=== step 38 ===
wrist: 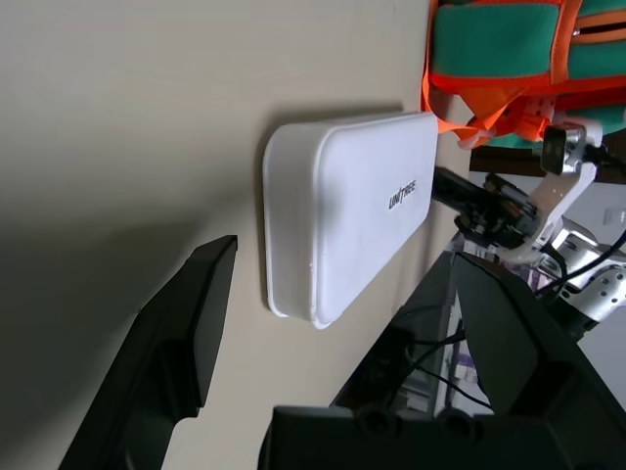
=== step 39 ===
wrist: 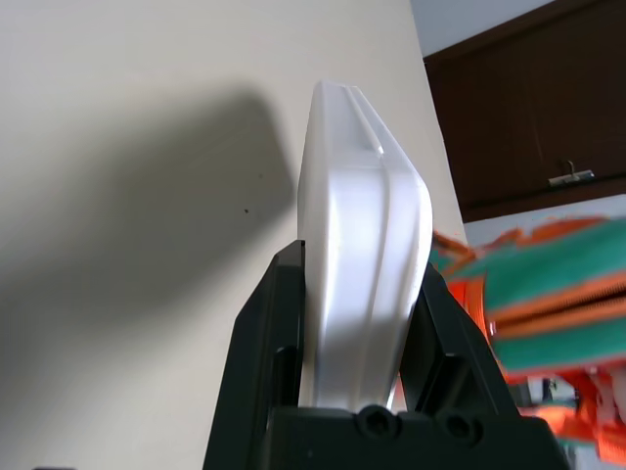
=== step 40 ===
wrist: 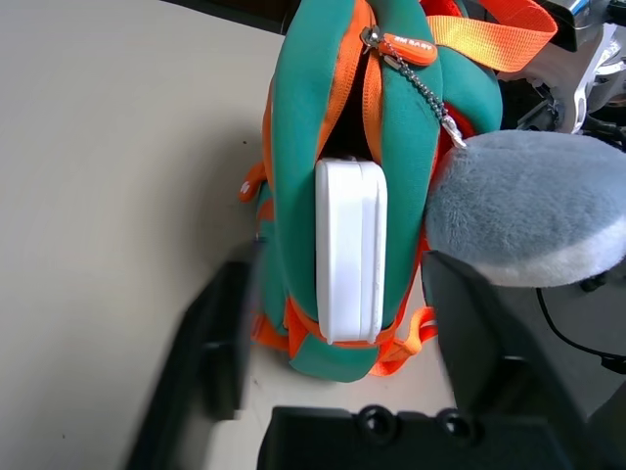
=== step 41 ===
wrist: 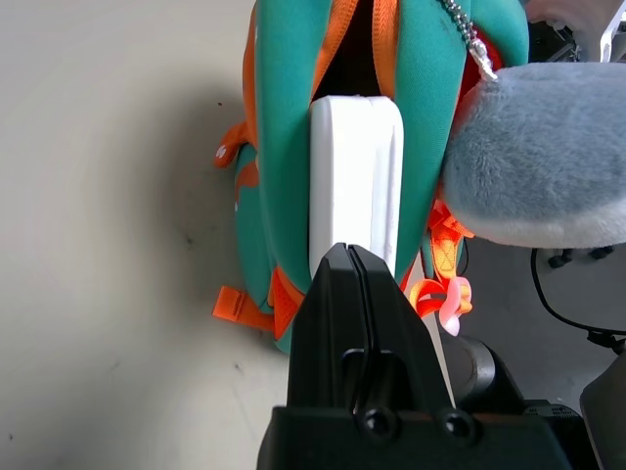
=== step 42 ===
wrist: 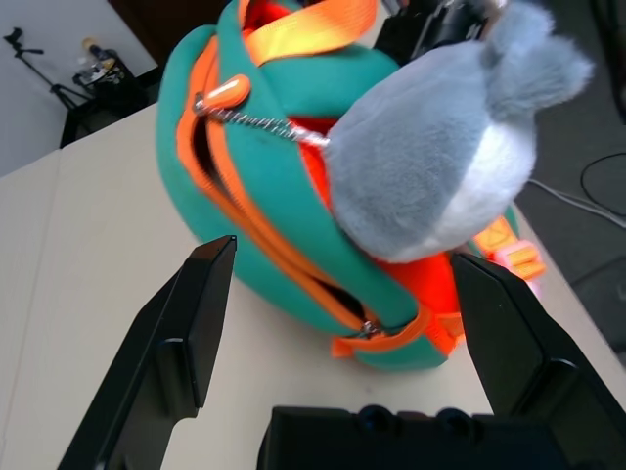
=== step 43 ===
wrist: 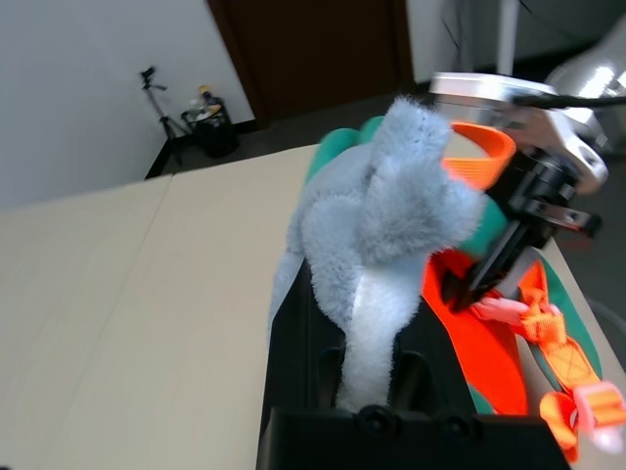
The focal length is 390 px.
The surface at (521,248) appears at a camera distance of 26.4 centimeters.
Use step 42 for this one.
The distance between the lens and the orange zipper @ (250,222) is 17.0 centimeters.
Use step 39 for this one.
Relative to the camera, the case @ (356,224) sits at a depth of 8.6 centimeters.
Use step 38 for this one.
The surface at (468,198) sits 37.9 centimeters from the camera.
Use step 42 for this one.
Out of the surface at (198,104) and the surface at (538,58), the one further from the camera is the surface at (198,104).
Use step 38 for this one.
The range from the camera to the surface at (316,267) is 15.9 centimeters.
